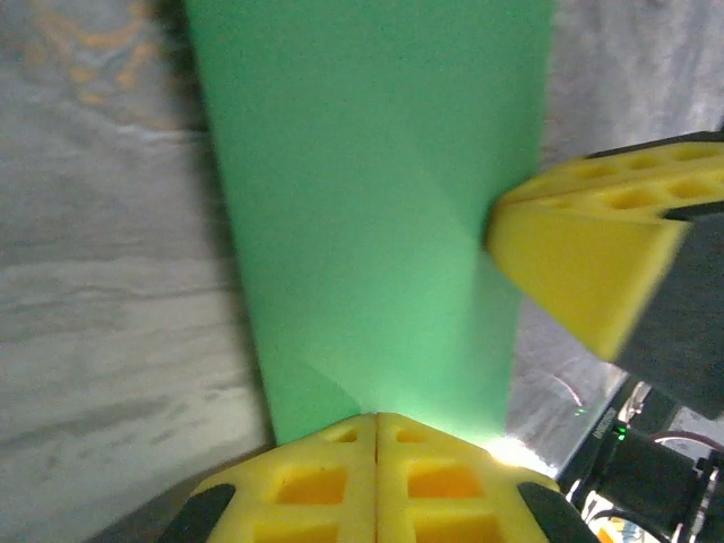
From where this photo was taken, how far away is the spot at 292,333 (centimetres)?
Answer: 7.5cm
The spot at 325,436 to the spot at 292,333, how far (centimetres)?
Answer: 2.0cm
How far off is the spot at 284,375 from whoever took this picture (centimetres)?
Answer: 7.6cm
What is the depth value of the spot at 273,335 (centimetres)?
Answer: 7.1cm
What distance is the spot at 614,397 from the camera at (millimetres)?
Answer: 398mm
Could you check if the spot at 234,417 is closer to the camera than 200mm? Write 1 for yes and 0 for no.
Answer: 1
